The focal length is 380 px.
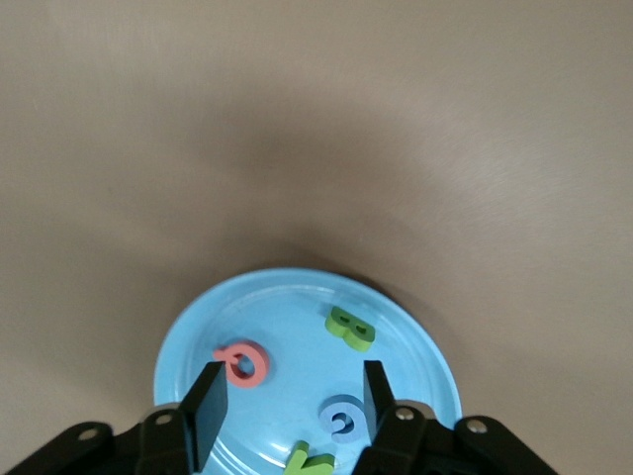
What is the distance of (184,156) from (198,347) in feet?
0.41

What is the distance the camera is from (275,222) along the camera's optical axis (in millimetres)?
240

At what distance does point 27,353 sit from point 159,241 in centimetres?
15.2

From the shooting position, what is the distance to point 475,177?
21.6 centimetres

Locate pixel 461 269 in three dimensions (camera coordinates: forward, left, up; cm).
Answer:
(22.7, -8.5, -1.8)

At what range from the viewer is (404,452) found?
9.2cm

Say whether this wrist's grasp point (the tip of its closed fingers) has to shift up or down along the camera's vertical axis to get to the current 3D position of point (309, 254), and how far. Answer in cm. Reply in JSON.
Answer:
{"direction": "up", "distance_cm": 5.0}

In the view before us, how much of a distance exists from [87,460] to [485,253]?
0.21 m

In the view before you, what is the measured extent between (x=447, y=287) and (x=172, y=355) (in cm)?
18.0

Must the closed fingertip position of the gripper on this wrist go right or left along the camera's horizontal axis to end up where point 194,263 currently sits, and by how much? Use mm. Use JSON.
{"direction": "left", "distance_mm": 72}

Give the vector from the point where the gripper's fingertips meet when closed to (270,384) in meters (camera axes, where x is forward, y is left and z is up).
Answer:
(0.094, 0.022, -0.039)

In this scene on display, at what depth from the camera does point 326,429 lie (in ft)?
0.83

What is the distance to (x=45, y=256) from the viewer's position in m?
0.27

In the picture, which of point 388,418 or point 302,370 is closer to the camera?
point 388,418

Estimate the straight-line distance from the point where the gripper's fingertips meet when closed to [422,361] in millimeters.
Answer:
99

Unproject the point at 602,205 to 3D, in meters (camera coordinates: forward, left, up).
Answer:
(0.208, -0.156, 0.019)

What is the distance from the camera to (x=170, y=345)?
24.5 centimetres

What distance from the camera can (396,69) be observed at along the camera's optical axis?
212 millimetres

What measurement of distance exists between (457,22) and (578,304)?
0.17m

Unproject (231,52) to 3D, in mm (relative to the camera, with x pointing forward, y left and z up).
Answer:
(224, 51, 110)

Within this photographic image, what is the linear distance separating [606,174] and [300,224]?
0.17m

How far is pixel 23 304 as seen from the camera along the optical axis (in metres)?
0.28

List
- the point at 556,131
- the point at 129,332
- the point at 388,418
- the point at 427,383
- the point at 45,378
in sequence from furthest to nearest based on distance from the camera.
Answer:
the point at 45,378, the point at 129,332, the point at 427,383, the point at 556,131, the point at 388,418

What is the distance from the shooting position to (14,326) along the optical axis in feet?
0.95

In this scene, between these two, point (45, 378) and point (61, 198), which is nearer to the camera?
point (61, 198)

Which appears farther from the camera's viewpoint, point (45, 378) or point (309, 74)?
point (45, 378)

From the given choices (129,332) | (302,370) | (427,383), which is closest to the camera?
(427,383)
